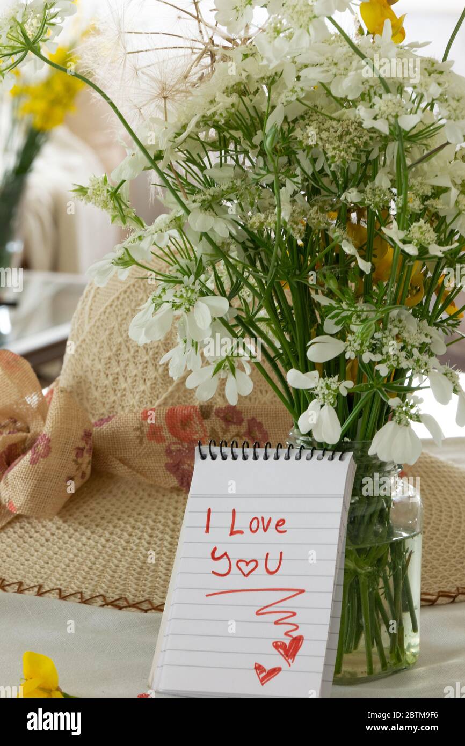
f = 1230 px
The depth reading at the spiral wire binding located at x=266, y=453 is 708 mm.
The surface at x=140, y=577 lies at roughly 857 mm from the camera.
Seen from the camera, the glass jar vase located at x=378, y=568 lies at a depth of 709 mm.
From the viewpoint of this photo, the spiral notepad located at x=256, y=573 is 684 mm away.
